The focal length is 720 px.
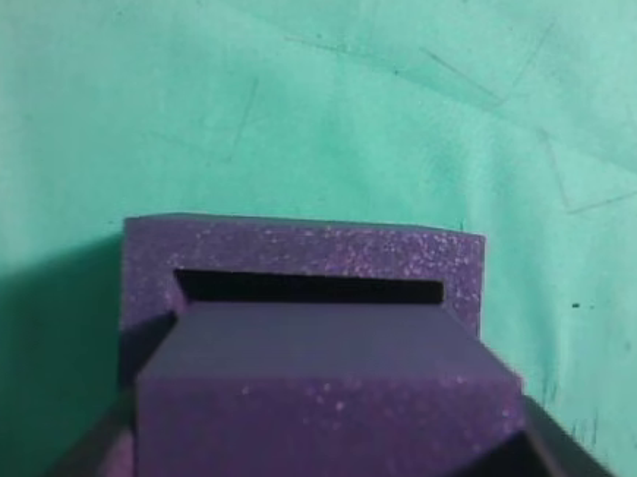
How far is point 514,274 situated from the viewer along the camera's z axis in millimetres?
245

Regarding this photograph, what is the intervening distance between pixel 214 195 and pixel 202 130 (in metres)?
0.022

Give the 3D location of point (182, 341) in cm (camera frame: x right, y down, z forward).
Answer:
(-2.3, 1.7, 12.0)

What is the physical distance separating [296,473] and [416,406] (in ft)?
0.065

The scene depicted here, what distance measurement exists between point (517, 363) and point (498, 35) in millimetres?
112

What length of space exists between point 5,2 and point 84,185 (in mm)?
63

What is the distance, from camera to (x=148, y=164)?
0.237 m

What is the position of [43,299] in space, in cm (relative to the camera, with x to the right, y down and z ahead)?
(-9.0, 2.0, 23.7)

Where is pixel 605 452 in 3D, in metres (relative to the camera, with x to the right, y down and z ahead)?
(0.100, 0.075, 0.250)

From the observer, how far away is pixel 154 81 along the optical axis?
0.776 feet

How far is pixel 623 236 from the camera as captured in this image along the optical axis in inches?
9.71

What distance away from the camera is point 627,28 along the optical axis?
0.799 ft

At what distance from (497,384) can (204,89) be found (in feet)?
0.538

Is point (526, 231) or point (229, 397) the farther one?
point (526, 231)

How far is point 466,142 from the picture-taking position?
242 millimetres

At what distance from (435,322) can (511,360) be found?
11.3 cm

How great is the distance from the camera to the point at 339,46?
239mm

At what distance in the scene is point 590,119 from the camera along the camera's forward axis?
0.801 ft

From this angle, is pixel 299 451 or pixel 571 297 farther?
pixel 571 297

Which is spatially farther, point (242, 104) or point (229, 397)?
point (242, 104)

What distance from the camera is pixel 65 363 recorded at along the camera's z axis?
23.8 centimetres
